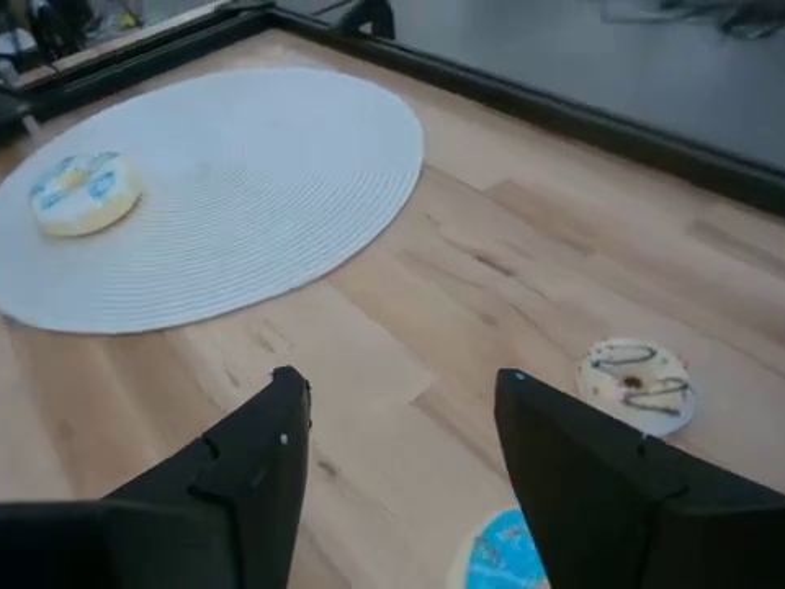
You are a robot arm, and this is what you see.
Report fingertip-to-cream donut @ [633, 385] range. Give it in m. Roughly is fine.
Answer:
0.17 m
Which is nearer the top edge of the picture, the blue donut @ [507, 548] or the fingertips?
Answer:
the fingertips
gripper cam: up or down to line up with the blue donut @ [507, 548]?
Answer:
down
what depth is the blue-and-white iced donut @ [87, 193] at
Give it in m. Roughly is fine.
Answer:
0.38 m
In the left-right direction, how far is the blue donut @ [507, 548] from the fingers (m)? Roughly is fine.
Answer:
right 0.04 m
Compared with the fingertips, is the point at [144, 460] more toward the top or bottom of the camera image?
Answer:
bottom
